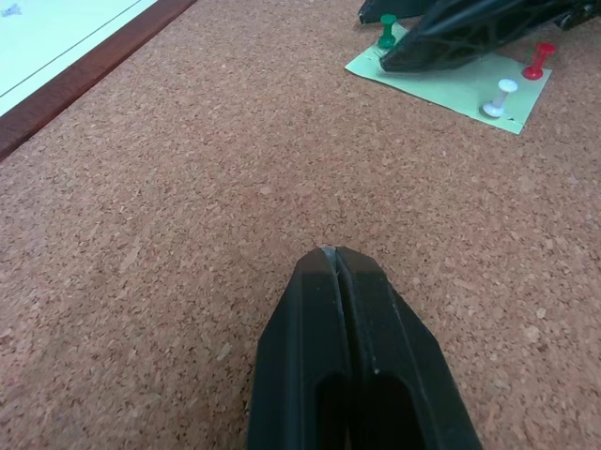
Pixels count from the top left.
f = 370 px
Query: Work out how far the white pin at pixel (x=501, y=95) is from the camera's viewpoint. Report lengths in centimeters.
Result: Around 13.7 cm.
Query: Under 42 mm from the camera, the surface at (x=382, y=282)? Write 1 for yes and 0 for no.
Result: 0
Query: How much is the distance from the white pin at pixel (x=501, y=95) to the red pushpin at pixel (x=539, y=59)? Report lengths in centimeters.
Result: The distance is about 3.7 cm.
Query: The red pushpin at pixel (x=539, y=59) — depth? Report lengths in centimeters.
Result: Roughly 15.4 cm.
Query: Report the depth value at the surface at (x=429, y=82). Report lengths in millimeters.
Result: The depth is 156 mm.
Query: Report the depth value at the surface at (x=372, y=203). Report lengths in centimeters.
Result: It's 11.8 cm away.
